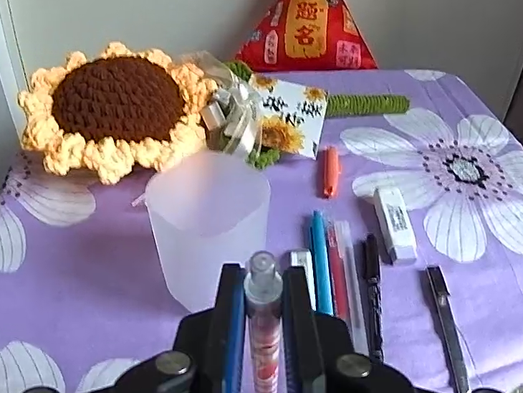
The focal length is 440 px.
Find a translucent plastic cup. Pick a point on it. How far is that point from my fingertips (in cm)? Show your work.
Where the fingertips would meet: at (268, 282), depth: about 13.1 cm
Translucent plastic cup: at (208, 206), depth: about 25.7 cm
Forward = object depth - fingertip depth = 25.7 - 13.1 = 12.6 cm
Right of the fingertips: about -3.5 cm
Down from the fingertips: about -1.2 cm
Distance = sqrt(forward^2 + right^2 + down^2) = sqrt(12.6^2 + (-3.5)^2 + (-1.2)^2) = 13.1 cm
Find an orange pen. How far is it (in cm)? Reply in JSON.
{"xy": [332, 167], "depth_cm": 42.1}
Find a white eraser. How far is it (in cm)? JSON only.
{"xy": [387, 199], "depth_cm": 37.7}
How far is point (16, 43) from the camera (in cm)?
65.7
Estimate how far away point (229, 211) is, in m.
0.254
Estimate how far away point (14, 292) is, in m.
0.299
